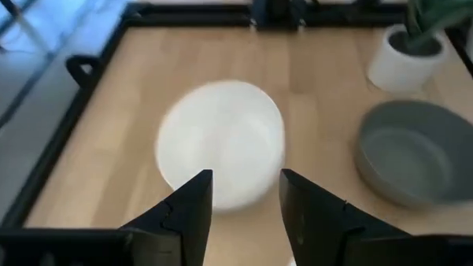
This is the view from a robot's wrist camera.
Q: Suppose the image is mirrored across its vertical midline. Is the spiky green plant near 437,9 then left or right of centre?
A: Left
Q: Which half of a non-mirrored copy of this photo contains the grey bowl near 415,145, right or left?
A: Right
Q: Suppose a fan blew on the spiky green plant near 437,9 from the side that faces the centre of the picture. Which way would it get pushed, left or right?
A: Right
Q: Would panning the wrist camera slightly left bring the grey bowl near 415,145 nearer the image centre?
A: No
